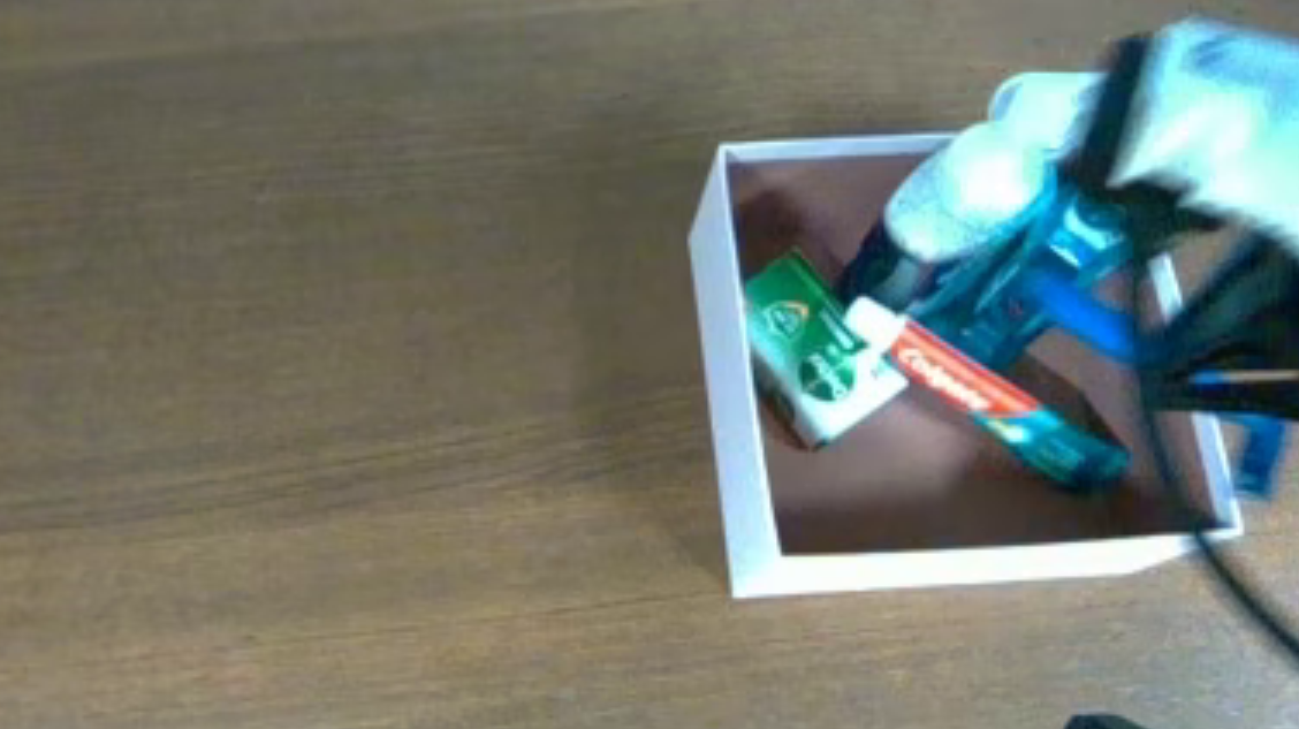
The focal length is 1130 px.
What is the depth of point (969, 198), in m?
0.464
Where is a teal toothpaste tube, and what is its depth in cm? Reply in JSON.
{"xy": [1034, 433], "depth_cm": 52.7}
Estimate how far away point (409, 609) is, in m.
0.528
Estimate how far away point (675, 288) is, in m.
0.586
